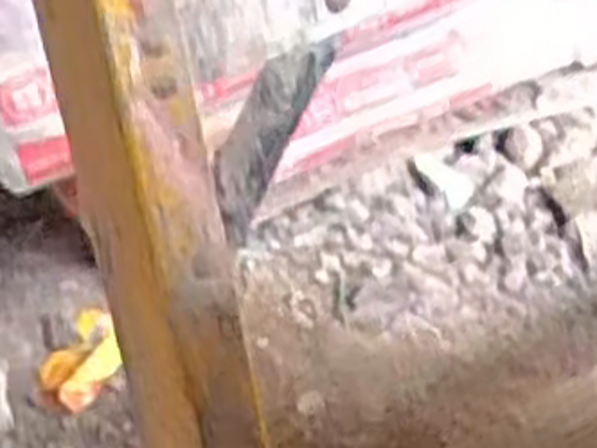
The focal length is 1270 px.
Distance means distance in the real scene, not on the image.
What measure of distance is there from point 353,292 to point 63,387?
0.26m

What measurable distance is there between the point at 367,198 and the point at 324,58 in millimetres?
728

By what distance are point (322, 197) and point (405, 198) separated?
8.4cm

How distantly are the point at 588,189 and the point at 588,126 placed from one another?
0.328 ft

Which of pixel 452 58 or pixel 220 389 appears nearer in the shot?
pixel 220 389

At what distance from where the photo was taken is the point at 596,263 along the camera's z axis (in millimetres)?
1088

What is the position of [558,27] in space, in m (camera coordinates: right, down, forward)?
(0.270, -0.204, 1.312)

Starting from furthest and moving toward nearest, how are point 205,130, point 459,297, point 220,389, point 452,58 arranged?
point 452,58 → point 459,297 → point 220,389 → point 205,130

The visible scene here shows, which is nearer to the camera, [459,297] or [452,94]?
[459,297]

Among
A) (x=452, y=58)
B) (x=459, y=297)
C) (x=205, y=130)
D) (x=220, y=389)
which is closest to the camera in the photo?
(x=205, y=130)

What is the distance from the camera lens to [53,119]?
1036 millimetres

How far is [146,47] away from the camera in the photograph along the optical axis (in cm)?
41.6

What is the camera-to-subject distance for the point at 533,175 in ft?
4.00

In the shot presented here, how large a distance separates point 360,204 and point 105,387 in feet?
0.95

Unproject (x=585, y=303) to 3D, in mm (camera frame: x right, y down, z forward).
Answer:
(237, 65, 1051)

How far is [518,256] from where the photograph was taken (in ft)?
3.66

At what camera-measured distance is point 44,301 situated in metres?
1.16

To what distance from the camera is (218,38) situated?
0.43m

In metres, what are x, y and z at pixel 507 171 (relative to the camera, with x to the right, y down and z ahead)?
(0.202, -0.051, 1.223)

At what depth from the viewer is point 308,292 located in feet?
3.60

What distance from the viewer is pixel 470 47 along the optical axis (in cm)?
121.8

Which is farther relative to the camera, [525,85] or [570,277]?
[525,85]

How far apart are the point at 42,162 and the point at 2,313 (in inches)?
6.60
